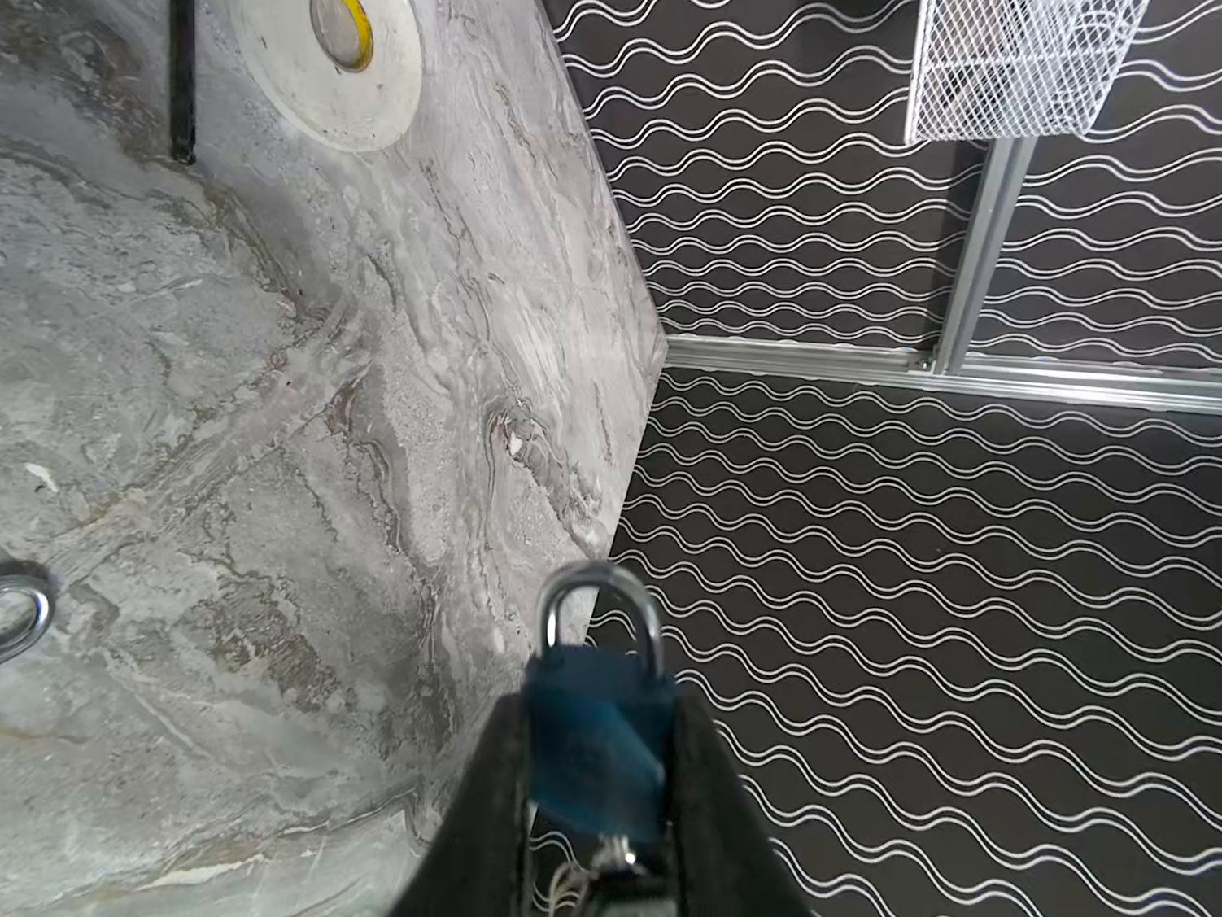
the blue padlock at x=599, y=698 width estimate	0.02 m
